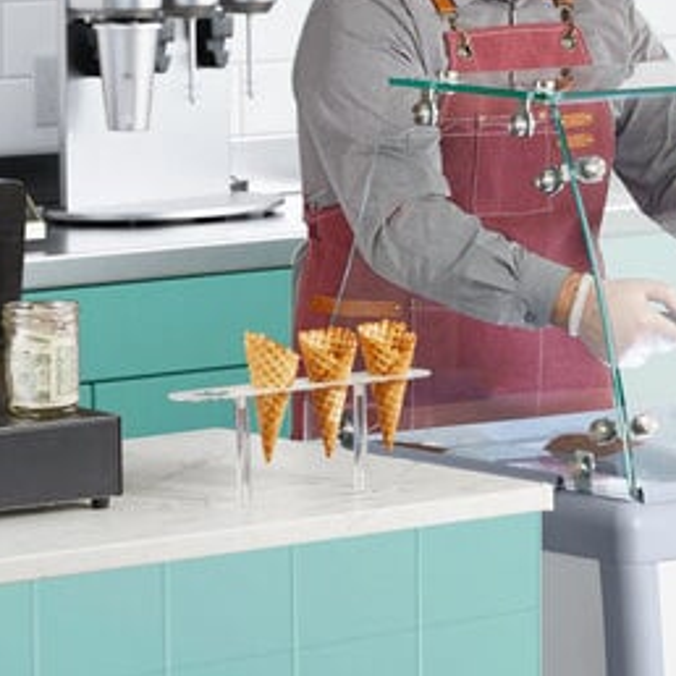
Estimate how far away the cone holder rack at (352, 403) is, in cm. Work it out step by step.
Edge pixels: (168, 400), (428, 377)
Real size: about 25.1 cm
Size in pixels = sqrt((428 - 168)^2 + (400 - 377)^2) = 261 px
Focal length: about 5540 px
Depth = focal length * real size / size in pixels = 5540 * 25.1 / 261 = 532.8 cm
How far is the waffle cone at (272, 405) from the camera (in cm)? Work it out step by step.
Edge pixels: (249, 331), (270, 463)
Real size: about 12.9 cm
Size in pixels = sqrt((270 - 249)^2 + (463 - 331)^2) = 134 px
Depth = focal length * real size / size in pixels = 5540 * 12.9 / 134 = 533.3 cm
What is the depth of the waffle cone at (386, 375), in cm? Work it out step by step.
Edge pixels: (373, 321), (391, 447)
Real size: about 12.7 cm
Size in pixels = sqrt((391 - 373)^2 + (447 - 321)^2) = 127 px
Depth = focal length * real size / size in pixels = 5540 * 12.7 / 127 = 554.0 cm
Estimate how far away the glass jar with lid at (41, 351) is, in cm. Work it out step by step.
Edge pixels: (41, 300), (43, 416)
Real size: about 10.8 cm
Size in pixels = sqrt((43 - 41)^2 + (416 - 300)^2) = 116 px
Depth = focal length * real size / size in pixels = 5540 * 10.8 / 116 = 515.8 cm
